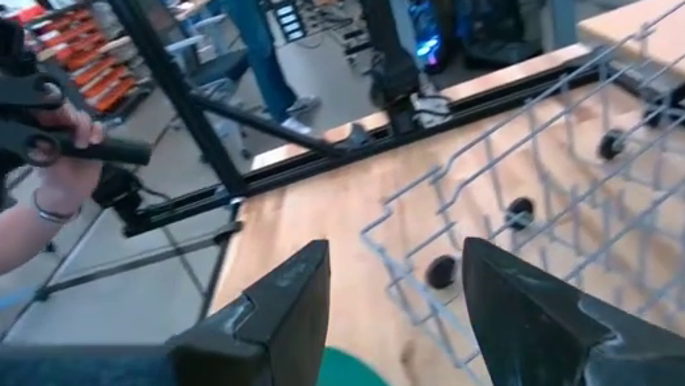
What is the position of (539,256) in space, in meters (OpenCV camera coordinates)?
(0.235, 0.076, 0.499)

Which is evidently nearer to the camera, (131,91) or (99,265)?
(99,265)

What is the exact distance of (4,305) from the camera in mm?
2352

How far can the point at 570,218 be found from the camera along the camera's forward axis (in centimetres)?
52.5

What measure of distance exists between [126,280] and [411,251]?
2.135 metres

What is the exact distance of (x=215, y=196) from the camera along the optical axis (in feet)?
2.969

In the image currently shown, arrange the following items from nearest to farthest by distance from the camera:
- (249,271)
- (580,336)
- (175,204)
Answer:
1. (580,336)
2. (249,271)
3. (175,204)

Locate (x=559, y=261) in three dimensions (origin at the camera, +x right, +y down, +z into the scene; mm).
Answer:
(250, 79, 480)

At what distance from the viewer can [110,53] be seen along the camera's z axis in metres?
4.867

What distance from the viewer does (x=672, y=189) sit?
46.2 cm

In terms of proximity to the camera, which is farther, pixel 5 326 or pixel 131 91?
pixel 131 91

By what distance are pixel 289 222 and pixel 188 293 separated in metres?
1.420

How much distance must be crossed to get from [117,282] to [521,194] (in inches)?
89.54

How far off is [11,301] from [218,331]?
2999 mm

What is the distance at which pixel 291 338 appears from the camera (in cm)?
7.3

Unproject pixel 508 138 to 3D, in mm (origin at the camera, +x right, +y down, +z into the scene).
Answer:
(283, -93, 714)

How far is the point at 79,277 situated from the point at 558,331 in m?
2.909

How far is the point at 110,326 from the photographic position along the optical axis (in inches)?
78.38

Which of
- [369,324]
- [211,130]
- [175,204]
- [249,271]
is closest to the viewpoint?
[369,324]

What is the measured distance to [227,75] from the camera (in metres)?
2.899

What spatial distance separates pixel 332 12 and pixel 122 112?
3.547 m

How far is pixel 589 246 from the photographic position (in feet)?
1.579

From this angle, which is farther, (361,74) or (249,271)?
(361,74)
